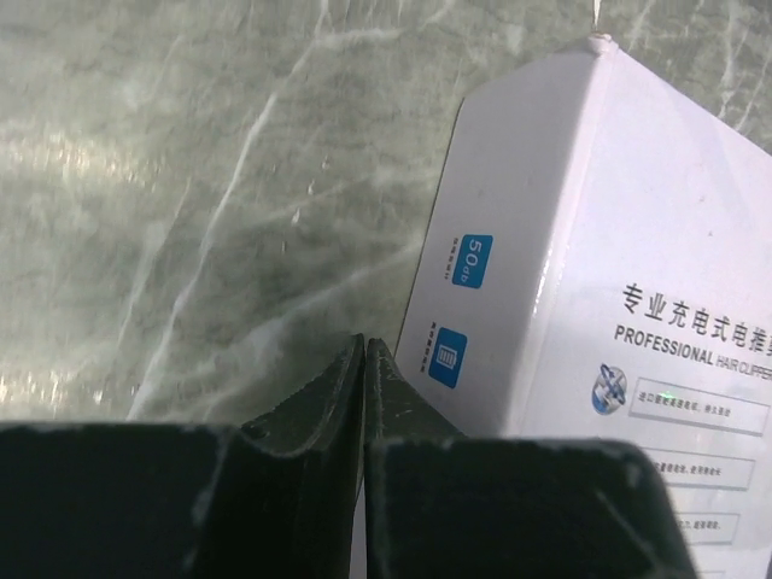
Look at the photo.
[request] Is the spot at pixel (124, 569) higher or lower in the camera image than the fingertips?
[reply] Lower.
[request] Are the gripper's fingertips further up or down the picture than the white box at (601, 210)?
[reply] Down.
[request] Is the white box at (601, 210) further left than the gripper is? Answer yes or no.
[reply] no
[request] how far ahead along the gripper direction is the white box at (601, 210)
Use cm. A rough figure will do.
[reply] Roughly 1 cm.
